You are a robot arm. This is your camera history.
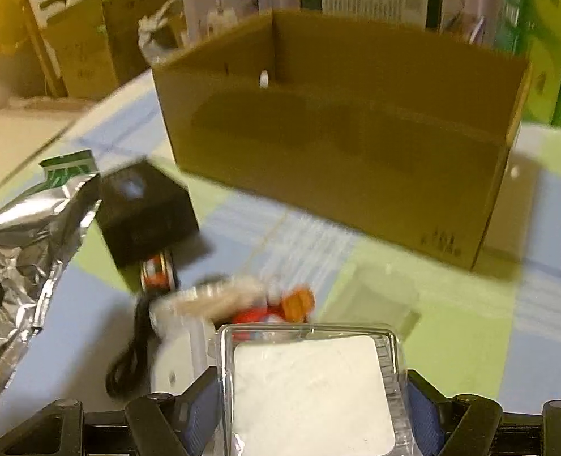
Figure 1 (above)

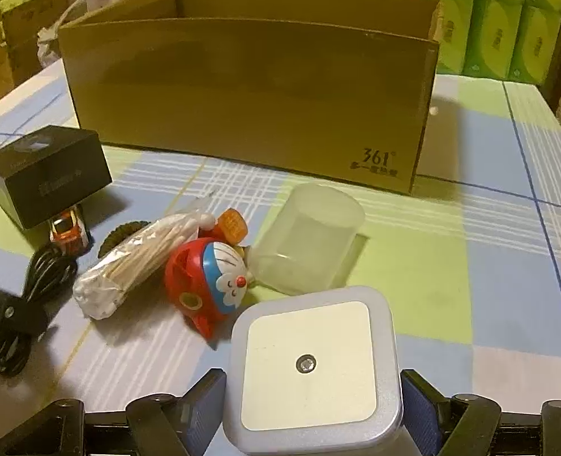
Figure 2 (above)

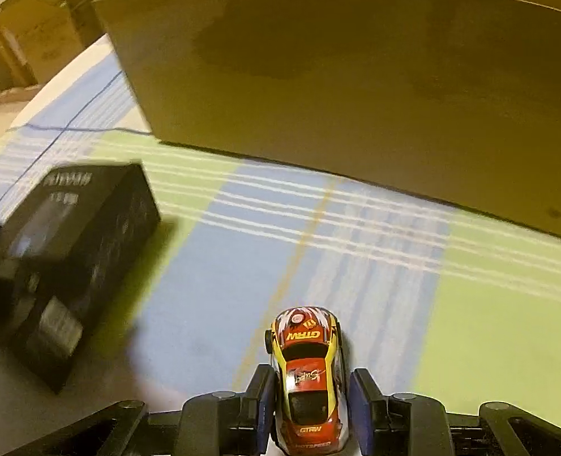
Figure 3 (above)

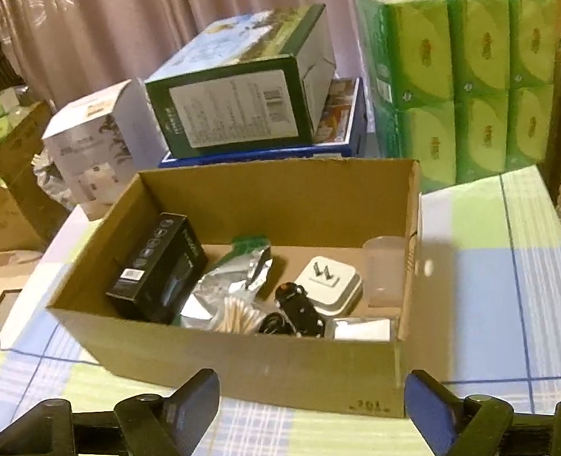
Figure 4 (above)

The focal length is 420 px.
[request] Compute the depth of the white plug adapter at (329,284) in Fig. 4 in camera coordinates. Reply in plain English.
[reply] Estimated at 42.2 centimeters.
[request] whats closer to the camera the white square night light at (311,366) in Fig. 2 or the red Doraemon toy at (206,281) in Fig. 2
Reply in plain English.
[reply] the white square night light
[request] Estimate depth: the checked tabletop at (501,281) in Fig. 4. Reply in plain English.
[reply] Somewhere near 41.0 centimeters.
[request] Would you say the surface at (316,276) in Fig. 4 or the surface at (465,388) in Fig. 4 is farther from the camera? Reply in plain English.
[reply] The surface at (316,276) in Fig. 4 sits farther back.
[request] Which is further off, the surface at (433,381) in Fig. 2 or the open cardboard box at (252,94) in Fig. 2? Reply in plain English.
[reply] The farther one is the open cardboard box at (252,94) in Fig. 2.
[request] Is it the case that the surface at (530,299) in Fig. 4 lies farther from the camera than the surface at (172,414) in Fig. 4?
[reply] yes
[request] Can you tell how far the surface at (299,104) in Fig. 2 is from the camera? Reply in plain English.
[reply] 30.4 centimeters from the camera.
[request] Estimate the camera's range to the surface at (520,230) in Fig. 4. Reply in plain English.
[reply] 45.6 centimeters or so.
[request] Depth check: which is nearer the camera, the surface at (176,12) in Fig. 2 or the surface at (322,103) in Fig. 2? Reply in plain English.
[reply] Should be the surface at (322,103) in Fig. 2.
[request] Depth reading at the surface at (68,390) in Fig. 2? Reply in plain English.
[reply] It's about 19.7 centimeters away.
